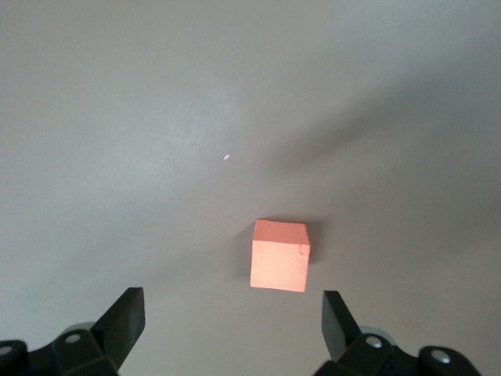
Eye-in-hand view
Seen from the wrist camera, the orange-red cube is offset from the fingertips by 4.0cm right.
The approach depth from the fingertips to the orange-red cube is about 16.5cm.
